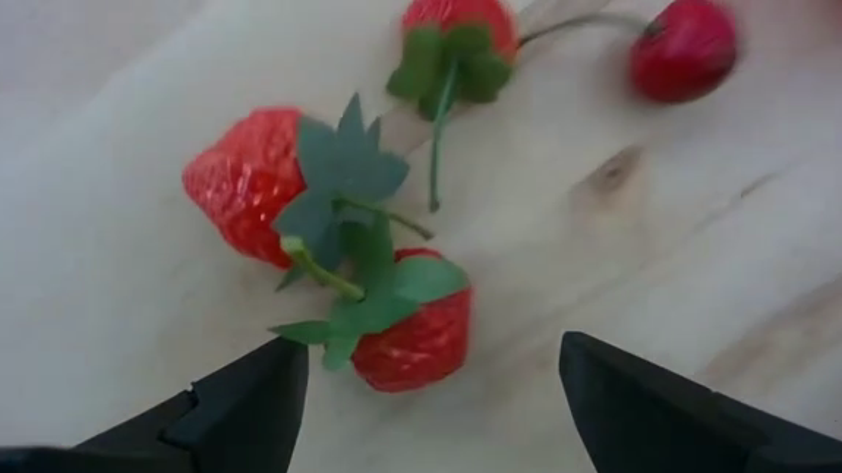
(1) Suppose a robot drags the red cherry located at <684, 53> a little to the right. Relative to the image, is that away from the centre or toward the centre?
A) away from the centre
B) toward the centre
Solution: A
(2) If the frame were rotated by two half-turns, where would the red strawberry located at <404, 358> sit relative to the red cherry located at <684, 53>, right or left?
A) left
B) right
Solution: A
